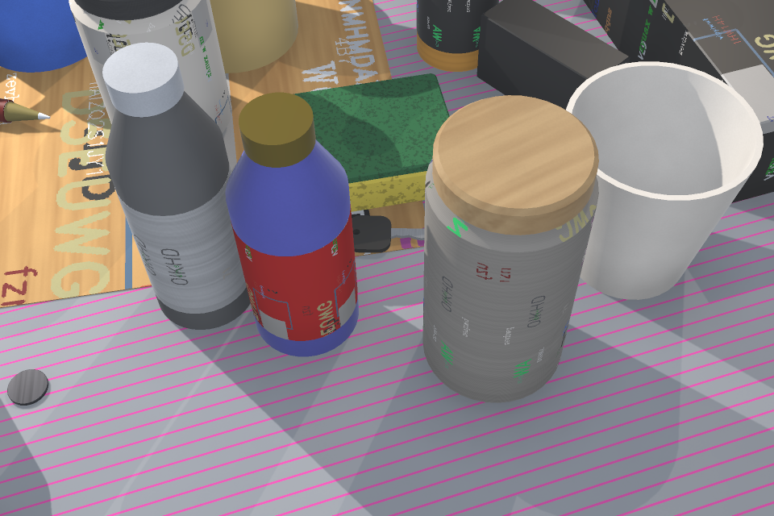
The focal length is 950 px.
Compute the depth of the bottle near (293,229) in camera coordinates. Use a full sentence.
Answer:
The picture puts the bottle near (293,229) at a depth of 39.7 centimetres.
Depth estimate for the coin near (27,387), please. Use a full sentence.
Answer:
The picture puts the coin near (27,387) at a depth of 46.6 centimetres.
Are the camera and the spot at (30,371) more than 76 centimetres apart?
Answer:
No.
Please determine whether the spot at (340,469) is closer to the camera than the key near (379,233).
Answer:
Yes.
